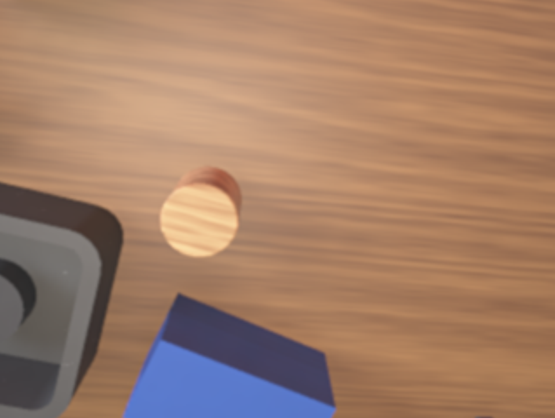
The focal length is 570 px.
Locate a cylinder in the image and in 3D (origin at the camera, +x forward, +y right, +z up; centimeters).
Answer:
(202, 213), at (25.1, -3.2, -0.2)

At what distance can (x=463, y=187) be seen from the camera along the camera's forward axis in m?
0.291

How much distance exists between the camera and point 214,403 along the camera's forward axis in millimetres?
264

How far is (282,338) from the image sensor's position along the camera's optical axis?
30.7cm

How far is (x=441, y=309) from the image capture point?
12.17 inches

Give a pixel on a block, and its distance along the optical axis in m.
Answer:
[234,389], 0.262 m

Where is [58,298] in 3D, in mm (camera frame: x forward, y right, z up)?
(299, -108, -44)

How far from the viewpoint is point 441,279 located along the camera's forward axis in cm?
30.5

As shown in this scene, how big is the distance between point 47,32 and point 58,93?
0.028 metres

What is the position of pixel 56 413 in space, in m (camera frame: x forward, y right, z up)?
(0.273, -0.098, -0.091)

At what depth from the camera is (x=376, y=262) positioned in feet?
0.988

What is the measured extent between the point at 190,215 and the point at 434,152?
127mm

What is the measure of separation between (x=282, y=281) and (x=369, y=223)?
0.055 m

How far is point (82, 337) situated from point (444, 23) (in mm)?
222

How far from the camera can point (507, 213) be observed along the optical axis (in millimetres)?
295

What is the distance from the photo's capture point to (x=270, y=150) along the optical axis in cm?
28.4
